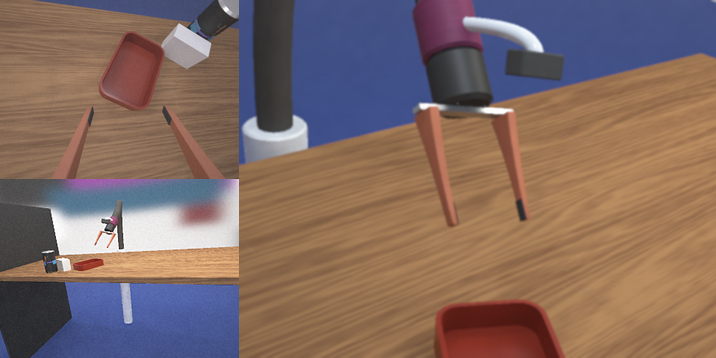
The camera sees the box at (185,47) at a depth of 0.261 m.
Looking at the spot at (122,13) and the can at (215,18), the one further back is the spot at (122,13).
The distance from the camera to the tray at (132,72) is 0.272 m.
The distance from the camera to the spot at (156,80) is 0.246 m.
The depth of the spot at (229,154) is 0.275 m.
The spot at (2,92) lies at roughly 0.205 m from the camera.
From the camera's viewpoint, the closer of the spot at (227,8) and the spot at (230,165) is the spot at (227,8).
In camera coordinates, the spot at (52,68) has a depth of 0.236 m.
